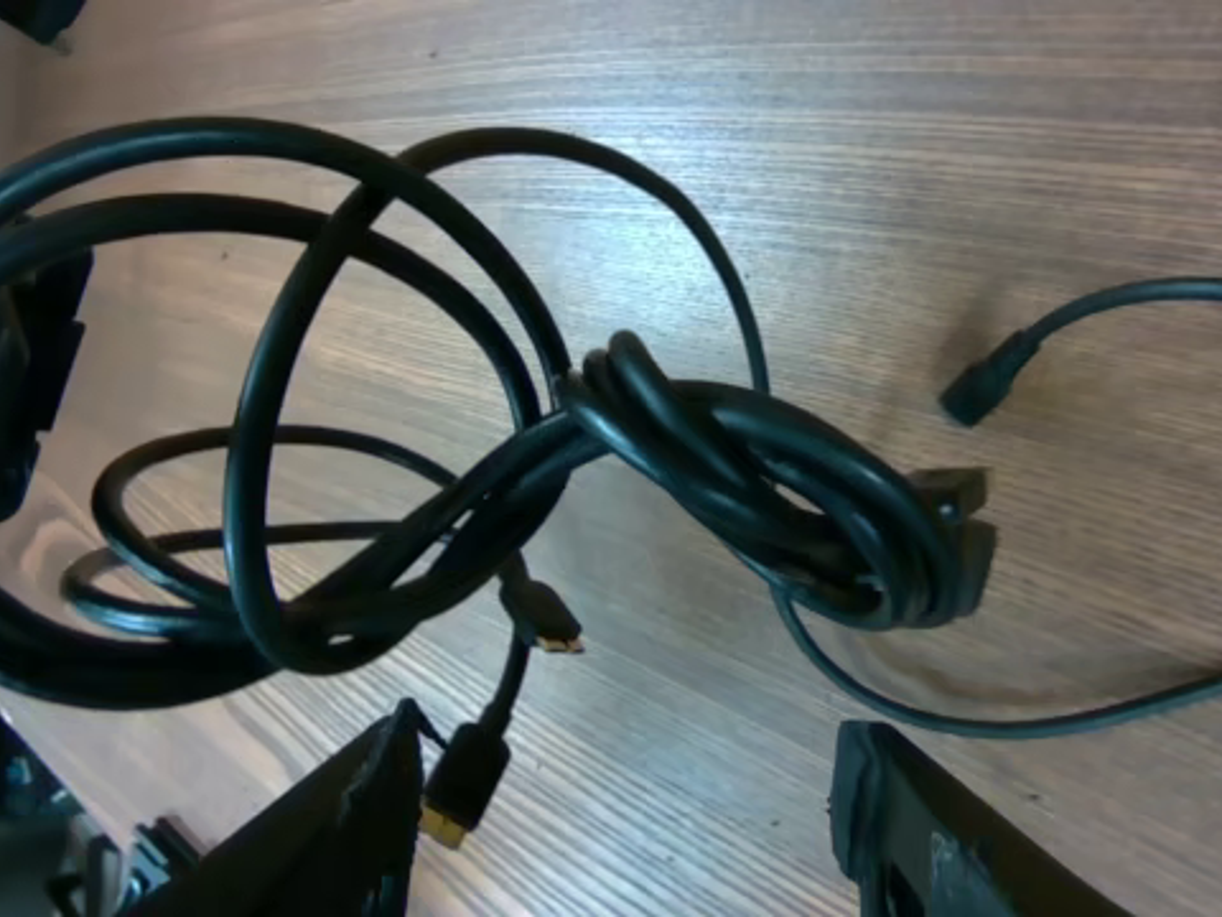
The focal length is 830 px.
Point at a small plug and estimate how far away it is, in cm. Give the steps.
Position in the image: (983, 383)
Endpoints: (952, 417), (1029, 340)
Size in the image = √((1029 - 952)² + (417 - 340)²) = 109 px
Actual size ≈ 3.5 cm
Depth = focal length · actual size / size in the image = 830 · 3.5 / 109 = 26.7 cm
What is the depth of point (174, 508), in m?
0.575
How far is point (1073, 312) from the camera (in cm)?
26.0
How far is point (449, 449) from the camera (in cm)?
41.8
